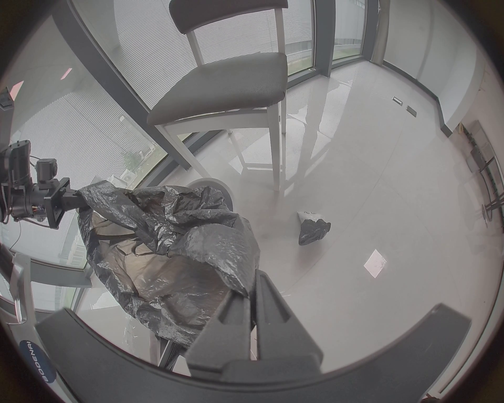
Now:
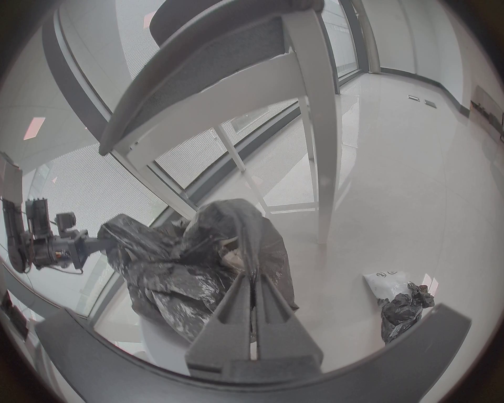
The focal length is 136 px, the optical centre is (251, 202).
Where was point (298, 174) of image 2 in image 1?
hidden
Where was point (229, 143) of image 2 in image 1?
hidden
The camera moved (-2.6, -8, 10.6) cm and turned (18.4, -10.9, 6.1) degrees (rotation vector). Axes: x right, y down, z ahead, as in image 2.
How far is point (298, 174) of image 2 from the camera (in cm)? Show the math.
Match in image 1: hidden, so can't triangulate
Estimated depth ≈ 51.9 cm
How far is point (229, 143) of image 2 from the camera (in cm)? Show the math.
Match in image 1: hidden, so can't triangulate
Estimated depth ≈ 55.4 cm
